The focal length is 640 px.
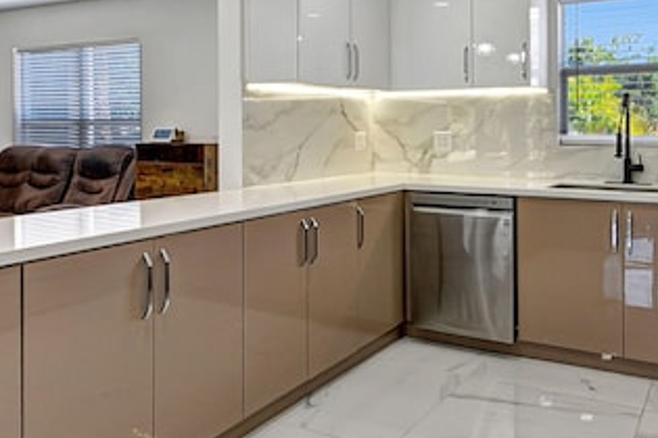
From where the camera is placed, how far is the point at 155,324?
2.18 metres

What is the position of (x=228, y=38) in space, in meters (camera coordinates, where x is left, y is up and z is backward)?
(0.49, 0.91, -3.20)

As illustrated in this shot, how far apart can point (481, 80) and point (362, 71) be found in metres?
0.67

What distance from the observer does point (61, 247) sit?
74.2 inches

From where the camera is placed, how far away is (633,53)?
322 cm

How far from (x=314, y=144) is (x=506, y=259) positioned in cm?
128

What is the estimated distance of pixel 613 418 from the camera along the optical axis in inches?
100

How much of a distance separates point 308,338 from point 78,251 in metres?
1.20

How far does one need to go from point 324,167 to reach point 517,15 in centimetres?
141

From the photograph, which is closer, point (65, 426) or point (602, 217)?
point (65, 426)

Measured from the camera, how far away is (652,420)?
251 cm

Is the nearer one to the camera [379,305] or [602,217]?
[602,217]

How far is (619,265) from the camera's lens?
2.83 m

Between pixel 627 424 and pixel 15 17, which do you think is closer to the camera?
pixel 627 424

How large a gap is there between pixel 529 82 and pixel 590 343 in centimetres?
136

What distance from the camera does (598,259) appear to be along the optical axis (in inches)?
114

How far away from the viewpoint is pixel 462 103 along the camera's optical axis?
12.5 ft

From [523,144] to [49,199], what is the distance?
13.2 feet

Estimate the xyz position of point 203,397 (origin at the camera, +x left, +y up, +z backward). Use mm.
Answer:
(407, -594, -2389)

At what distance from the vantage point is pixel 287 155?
11.5 ft

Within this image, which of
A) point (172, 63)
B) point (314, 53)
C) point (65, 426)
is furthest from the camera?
point (172, 63)

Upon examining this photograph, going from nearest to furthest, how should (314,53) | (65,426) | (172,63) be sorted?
(65,426)
(314,53)
(172,63)

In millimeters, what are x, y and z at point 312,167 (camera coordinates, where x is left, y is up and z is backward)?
(79, 304, -3688)
